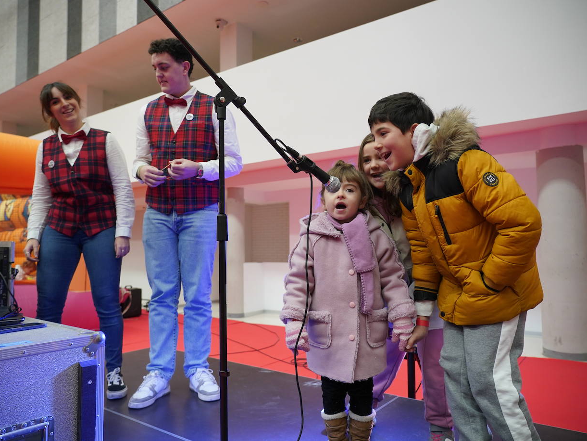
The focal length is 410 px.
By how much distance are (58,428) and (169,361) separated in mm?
709

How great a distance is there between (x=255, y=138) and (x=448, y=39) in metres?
2.04

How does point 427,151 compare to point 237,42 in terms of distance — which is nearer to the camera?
point 427,151

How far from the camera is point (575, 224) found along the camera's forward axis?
310 centimetres

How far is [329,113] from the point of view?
3.70m

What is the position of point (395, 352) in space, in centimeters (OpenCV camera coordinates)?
(39, 50, 156)

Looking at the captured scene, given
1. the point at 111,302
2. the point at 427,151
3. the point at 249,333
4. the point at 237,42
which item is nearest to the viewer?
the point at 427,151

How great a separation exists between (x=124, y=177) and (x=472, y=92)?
2491 millimetres

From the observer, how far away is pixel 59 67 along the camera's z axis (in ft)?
20.8

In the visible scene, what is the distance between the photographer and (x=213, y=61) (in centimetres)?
651

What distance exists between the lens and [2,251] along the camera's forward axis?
1424 mm

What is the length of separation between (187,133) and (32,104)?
7941 mm

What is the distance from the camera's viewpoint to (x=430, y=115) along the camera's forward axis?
136 centimetres

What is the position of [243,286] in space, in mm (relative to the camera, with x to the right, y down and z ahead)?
(-651, 864, 5356)

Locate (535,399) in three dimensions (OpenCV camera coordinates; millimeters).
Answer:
(1328, 981, 2233)

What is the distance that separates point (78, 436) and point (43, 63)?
701cm

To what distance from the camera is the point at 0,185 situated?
3.42 m

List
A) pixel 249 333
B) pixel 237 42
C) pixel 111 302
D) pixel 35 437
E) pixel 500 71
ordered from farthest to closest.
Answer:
1. pixel 237 42
2. pixel 249 333
3. pixel 500 71
4. pixel 111 302
5. pixel 35 437

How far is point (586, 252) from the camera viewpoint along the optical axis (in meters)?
3.08

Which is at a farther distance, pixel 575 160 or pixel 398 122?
pixel 575 160

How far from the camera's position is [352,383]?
4.09ft

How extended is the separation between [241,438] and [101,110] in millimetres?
7379

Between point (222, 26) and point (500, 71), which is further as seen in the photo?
point (222, 26)
